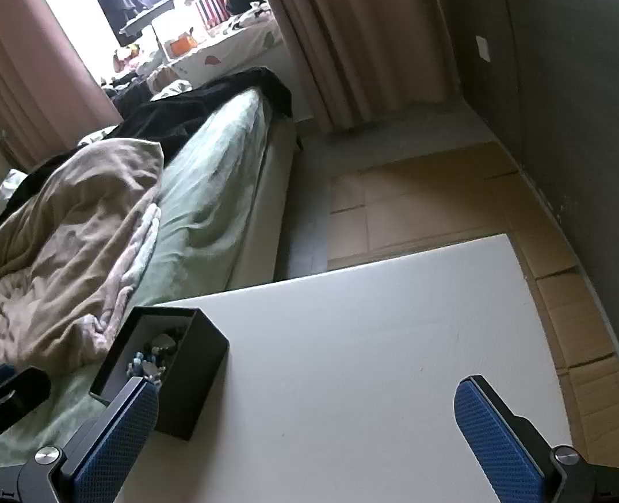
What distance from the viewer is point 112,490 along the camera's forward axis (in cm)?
6.7

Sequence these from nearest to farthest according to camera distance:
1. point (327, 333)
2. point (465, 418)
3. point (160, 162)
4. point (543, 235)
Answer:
point (465, 418)
point (327, 333)
point (160, 162)
point (543, 235)

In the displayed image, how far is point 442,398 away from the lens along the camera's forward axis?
0.746 feet

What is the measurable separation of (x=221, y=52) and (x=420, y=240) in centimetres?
124.3

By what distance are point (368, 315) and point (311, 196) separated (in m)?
1.036

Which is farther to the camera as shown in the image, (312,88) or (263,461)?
(312,88)

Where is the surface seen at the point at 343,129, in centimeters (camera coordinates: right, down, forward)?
(15.6, -56.5, 156.9)

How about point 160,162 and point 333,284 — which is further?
point 160,162

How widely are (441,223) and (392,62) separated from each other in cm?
82.8

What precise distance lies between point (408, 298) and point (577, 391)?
0.527 metres

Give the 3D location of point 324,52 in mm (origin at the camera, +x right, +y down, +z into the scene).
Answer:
(65, -825, 1295)

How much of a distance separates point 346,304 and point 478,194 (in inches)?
34.11

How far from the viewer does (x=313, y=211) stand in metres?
1.241

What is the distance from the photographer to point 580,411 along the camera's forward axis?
1.546ft

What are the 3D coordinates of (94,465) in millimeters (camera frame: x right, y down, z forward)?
(-52, 51, 62)

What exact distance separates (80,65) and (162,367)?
1.852 meters

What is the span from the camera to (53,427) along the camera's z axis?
13.25 inches

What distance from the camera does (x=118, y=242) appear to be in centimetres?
55.7

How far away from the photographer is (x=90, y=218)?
59.3 cm

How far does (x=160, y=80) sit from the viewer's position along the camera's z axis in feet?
4.959

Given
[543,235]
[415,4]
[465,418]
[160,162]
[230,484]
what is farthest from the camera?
[415,4]

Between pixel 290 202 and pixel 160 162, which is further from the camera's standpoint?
pixel 290 202

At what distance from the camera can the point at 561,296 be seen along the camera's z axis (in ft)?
2.163
